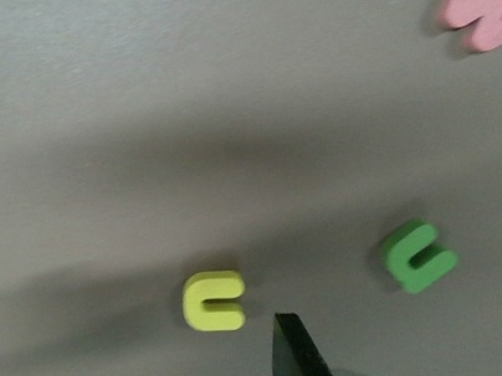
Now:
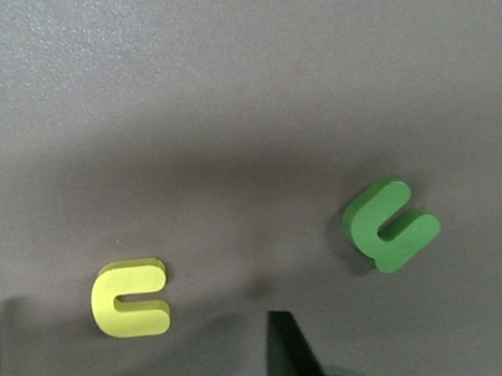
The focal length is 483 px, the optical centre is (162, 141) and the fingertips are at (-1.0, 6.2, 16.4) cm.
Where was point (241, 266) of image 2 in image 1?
[299, 280]
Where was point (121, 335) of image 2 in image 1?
[203, 329]
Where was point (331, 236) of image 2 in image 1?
[370, 261]
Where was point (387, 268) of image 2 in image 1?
[412, 290]
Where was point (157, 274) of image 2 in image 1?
[236, 285]
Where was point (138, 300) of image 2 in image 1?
[220, 302]
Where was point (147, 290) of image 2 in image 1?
[228, 297]
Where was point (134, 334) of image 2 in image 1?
[214, 329]
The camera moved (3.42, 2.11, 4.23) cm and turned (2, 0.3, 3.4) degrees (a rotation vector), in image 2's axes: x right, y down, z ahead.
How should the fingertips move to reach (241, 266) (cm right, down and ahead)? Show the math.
Match in image 1: (299, 280)
Lens distortion: small
Corrected for the turn = (299, 280) rotated by (-2, -0.3, -3.4) degrees = (306, 290)
Parallax in x = 306 - 241 = 65 px
Pixels from centre = 306 - 162 = 144 px
Depth = (focal length * move right - pixels from centre * move ahead) / parallax = (483 * 3.42 - 144 * 4.23) / 65 = (1651.86 - 609.12) / 65 = 1042.74 / 65 = 16.0 cm
Right of the camera = (x - centre x) * depth / focal length = (241 - 162) * 16.0 / 483 = 2.6 cm
Down from the camera = (y - centre y) * depth / focal length = (266 - 141) * 16.0 / 483 = 4.1 cm
From the fingertips = (right, down, depth) - fingertips = (2.6, 4.1, 16.0) - (-1.0, 6.2, 16.4) = (3.6, -2.1, -0.4) cm
Between the fingers? no
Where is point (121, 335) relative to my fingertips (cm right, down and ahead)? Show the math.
Match in image 1: (203, 329)
Lens distortion: small
Corrected for the turn = (203, 329) rotated by (-2, -0.3, -3.4) degrees = (213, 346)
Parallax in x = 213 - 121 = 92 px
Pixels from centre = 213 - 162 = 51 px
Depth = (focal length * move right - pixels from centre * move ahead) / parallax = (483 * 3.42 - 51 * 4.23) / 92 = (1651.86 - 215.73) / 92 = 1436.13 / 92 = 15.6 cm
Right of the camera = (x - centre x) * depth / focal length = (121 - 162) * 15.6 / 483 = -1.3 cm
Down from the camera = (y - centre y) * depth / focal length = (335 - 141) * 15.6 / 483 = 6.3 cm
From the fingertips = (right, down, depth) - fingertips = (-1.3, 6.3, 15.6) - (-1.0, 6.2, 16.4) = (-0.3, 0.1, -0.8) cm
Between the fingers? yes
